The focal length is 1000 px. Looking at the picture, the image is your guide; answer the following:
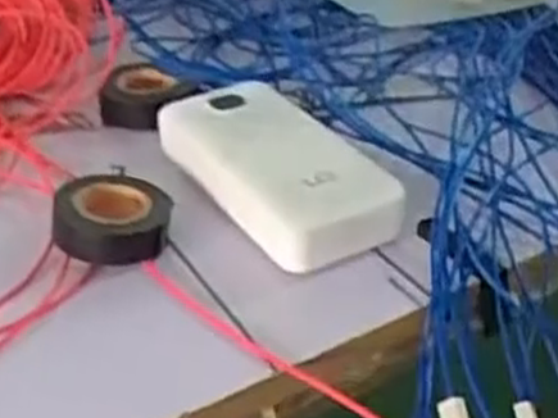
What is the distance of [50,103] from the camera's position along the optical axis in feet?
1.985

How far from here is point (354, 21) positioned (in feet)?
2.148

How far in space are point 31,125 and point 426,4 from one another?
0.843 feet

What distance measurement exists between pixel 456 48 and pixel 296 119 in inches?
5.61

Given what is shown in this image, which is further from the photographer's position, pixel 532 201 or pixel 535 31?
pixel 535 31

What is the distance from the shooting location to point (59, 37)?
23.22 inches

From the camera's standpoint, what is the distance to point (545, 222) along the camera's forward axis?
1.599ft

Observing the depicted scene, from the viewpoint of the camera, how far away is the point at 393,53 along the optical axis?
63.8 centimetres

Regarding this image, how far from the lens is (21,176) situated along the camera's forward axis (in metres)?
0.523

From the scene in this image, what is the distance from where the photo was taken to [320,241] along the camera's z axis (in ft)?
1.485

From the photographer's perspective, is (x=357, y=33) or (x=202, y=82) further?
(x=357, y=33)

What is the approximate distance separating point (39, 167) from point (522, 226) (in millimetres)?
251

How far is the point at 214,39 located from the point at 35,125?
0.424 ft

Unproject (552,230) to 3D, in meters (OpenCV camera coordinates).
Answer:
(0.132, 0.010, 0.486)

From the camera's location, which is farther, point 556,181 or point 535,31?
point 535,31

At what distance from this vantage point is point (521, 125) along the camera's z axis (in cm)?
52.1

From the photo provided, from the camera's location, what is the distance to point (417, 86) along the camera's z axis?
591 millimetres

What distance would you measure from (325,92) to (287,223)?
0.493ft

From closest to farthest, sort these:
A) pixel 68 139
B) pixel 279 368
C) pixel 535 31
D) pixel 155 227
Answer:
pixel 279 368
pixel 155 227
pixel 68 139
pixel 535 31

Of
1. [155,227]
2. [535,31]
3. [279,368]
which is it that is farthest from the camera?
[535,31]

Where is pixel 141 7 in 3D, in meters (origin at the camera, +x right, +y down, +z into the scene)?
(-0.090, -0.133, 0.656)

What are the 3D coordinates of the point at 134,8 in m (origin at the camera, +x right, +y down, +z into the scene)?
(-0.095, -0.131, 0.652)

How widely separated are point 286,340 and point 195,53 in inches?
10.53
